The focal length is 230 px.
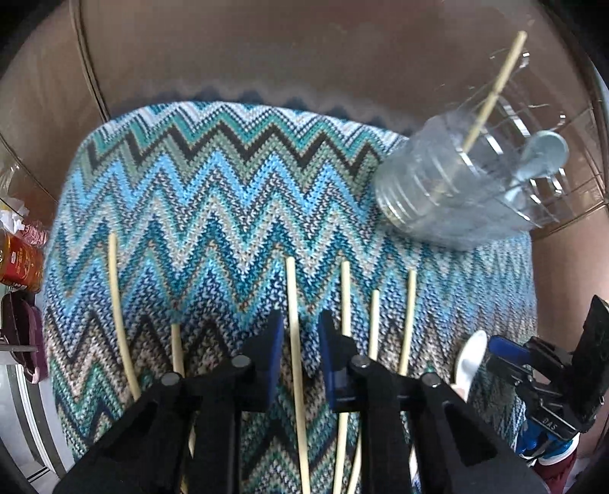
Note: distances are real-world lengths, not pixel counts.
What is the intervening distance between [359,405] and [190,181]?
0.545ft

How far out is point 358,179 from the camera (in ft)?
0.614

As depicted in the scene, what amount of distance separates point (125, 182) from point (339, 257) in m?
0.172

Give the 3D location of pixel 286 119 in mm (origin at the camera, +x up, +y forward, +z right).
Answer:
(124, 187, -14)

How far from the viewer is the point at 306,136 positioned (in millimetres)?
187

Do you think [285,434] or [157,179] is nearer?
[285,434]

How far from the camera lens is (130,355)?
0.351 feet

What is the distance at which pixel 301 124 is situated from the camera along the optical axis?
19.0cm

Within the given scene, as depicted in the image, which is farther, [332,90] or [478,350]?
[332,90]

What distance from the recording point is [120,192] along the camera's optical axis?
0.130 metres

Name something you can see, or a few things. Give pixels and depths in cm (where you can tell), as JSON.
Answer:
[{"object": "orange bottle", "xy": [19, 262]}, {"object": "zigzag cloth", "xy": [213, 190], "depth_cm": 15.1}]

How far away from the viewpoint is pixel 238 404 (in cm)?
6.2

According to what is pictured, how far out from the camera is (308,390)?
0.131 m

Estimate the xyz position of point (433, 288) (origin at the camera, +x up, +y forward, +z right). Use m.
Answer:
(-0.029, 0.176, 0.113)

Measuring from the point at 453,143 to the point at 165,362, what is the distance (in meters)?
0.210

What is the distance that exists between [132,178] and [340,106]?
20.4cm

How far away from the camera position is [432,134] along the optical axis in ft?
0.368

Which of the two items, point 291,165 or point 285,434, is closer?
point 285,434
